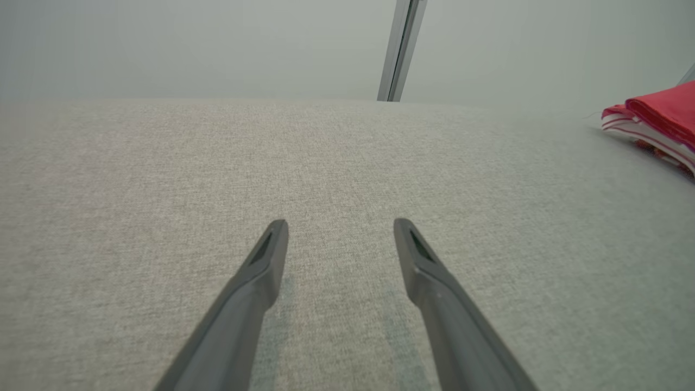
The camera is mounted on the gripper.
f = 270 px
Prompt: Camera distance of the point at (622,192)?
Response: Approx. 22.3 cm

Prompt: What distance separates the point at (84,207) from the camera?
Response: Approx. 14.3 cm

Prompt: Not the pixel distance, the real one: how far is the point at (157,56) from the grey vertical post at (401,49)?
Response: Approx. 49.6 cm

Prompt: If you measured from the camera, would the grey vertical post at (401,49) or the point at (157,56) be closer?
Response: The point at (157,56)

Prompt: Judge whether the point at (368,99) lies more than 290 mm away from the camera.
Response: Yes

